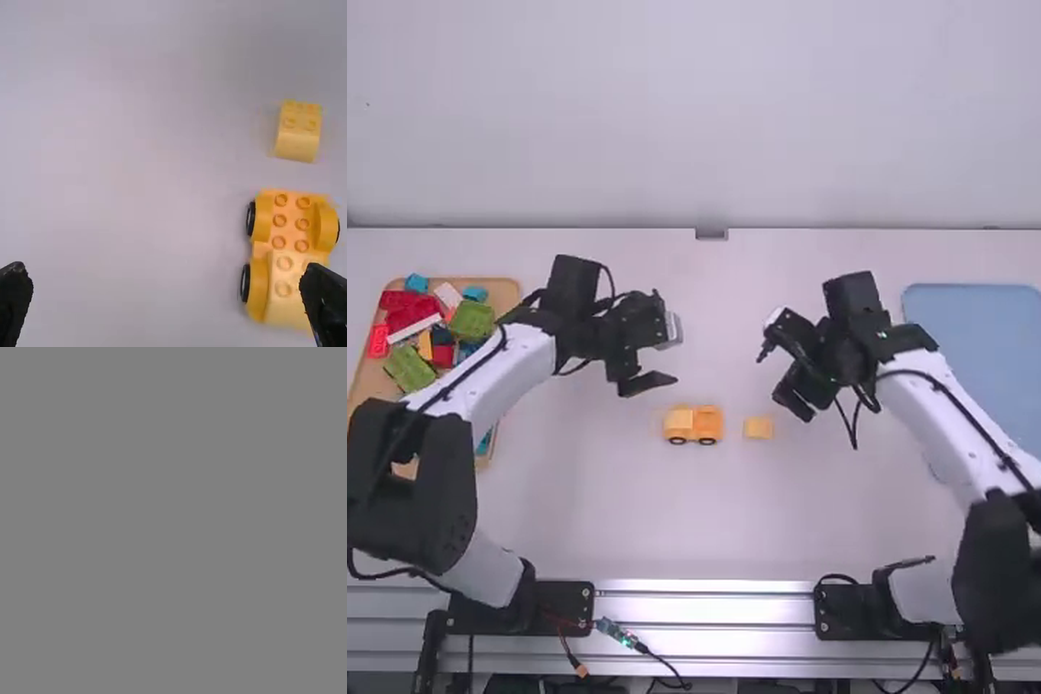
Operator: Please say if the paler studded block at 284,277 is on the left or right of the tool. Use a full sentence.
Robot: The paler studded block at 284,277 lies to the gripper's right.
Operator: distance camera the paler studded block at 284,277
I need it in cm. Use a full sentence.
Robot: The distance from the camera to the paler studded block at 284,277 is 17.9 centimeters.
